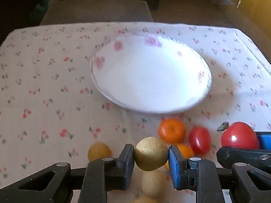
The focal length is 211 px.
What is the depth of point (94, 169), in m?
0.092
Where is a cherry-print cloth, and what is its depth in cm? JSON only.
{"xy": [27, 86], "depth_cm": 28.3}
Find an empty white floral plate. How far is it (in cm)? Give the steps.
Pixel: (153, 72)
Opposite edges: (90, 66), (211, 81)
Apparent size = sqrt((211 - 90)**2 + (81 - 66)**2) = 122 px
Actual size ~ 18.0 cm
Distance = focal length * actual size / apparent size = 211 * 18.0 / 122 = 31.1 cm
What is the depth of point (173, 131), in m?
0.251
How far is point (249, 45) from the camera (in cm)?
46.5
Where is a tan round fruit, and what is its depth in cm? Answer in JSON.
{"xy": [150, 153], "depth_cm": 14.5}
